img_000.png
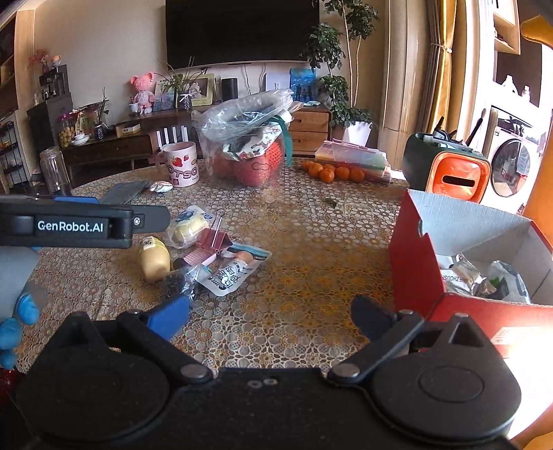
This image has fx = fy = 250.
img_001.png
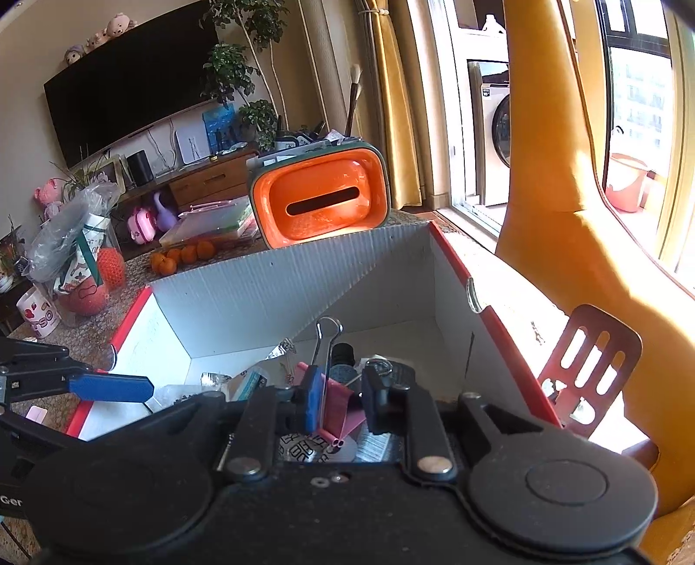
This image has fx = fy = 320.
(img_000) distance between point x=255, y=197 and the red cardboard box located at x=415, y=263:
359 mm
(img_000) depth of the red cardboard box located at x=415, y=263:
261 mm
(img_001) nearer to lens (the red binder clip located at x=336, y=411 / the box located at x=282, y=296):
the red binder clip
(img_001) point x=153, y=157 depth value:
1687 mm
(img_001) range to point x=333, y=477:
54 mm
